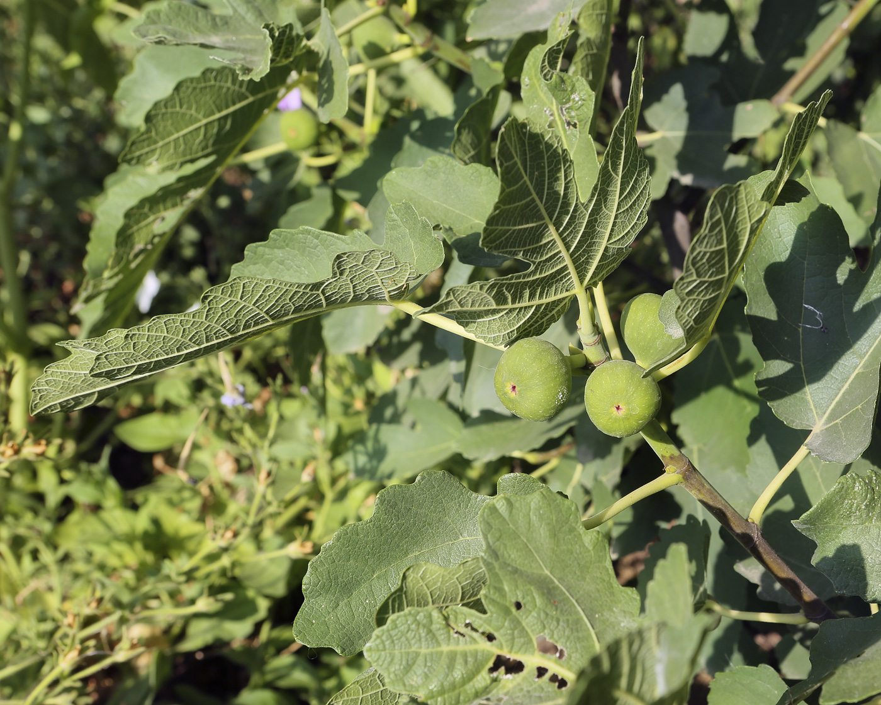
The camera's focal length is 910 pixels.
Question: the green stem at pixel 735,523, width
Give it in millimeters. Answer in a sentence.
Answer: A gripper closing on the green stem at pixel 735,523 needs an opening of about 8 mm.

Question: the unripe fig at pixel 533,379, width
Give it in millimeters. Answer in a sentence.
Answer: A gripper closing on the unripe fig at pixel 533,379 needs an opening of about 31 mm.

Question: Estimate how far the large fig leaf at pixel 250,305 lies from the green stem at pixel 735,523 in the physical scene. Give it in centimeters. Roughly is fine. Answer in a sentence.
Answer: A straight line from the green stem at pixel 735,523 to the large fig leaf at pixel 250,305 would be 22 cm long.

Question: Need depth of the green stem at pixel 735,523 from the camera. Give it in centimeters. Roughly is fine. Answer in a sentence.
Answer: From where the picture was taken, the green stem at pixel 735,523 is about 37 cm away.

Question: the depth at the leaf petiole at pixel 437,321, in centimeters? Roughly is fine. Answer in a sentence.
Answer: The leaf petiole at pixel 437,321 lies at roughly 37 cm from the camera.

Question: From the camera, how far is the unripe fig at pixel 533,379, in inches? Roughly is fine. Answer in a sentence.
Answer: The unripe fig at pixel 533,379 has a depth from the camera of 13 in.

